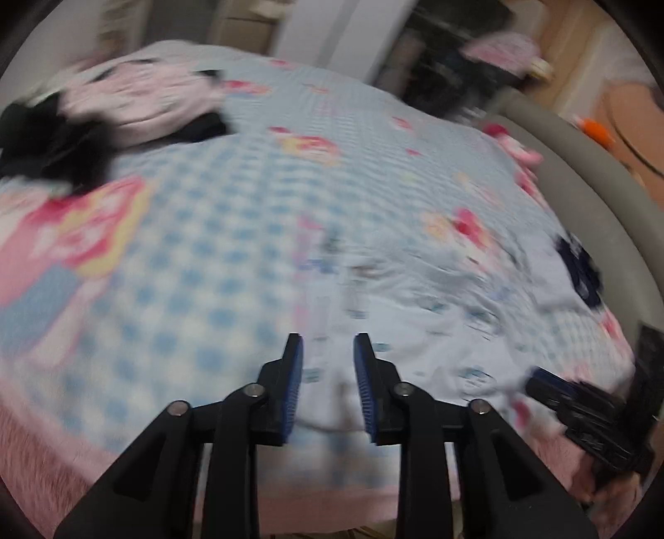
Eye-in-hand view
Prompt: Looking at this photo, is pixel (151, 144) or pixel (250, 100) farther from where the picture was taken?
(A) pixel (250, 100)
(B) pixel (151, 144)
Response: (A) pixel (250, 100)

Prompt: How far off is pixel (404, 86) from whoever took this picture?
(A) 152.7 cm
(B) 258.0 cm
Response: (A) 152.7 cm

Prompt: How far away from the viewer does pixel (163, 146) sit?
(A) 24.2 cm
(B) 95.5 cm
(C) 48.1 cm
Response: (A) 24.2 cm

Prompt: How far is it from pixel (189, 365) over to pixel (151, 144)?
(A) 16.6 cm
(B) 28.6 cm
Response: (B) 28.6 cm

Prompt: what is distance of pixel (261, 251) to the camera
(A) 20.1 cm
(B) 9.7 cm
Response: (A) 20.1 cm

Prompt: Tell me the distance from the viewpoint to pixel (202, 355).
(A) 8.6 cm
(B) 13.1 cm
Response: (B) 13.1 cm

